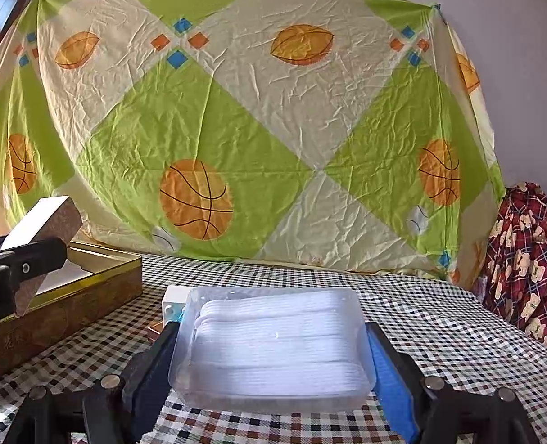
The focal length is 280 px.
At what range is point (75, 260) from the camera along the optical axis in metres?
0.376

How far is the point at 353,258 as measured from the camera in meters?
0.566

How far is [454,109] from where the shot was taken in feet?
1.846

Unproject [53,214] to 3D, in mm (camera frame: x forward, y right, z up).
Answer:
(126, -130, 9)

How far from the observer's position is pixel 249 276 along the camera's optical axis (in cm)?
49.0

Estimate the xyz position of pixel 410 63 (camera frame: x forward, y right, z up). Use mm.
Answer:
(546, 337, 406)

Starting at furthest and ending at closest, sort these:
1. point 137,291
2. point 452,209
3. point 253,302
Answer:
1. point 452,209
2. point 137,291
3. point 253,302

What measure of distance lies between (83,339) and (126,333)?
0.157 ft

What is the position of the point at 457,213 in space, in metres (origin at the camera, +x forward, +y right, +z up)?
(0.558, 0.439, 0.032)

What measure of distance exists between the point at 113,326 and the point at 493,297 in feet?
2.607

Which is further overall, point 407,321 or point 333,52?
point 333,52

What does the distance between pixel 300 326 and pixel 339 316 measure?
0.017m

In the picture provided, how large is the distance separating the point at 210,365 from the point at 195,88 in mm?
554

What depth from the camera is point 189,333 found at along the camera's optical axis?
0.106 meters

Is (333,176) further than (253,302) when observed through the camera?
Yes

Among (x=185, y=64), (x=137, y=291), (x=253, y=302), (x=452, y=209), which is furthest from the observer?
(x=452, y=209)

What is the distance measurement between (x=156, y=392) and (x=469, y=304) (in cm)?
56.5

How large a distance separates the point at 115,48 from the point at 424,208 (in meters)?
0.815

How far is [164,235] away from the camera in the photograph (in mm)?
550

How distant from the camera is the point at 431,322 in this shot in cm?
34.2

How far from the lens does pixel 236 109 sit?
525mm

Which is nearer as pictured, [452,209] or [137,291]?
[137,291]

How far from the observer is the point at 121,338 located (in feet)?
0.723
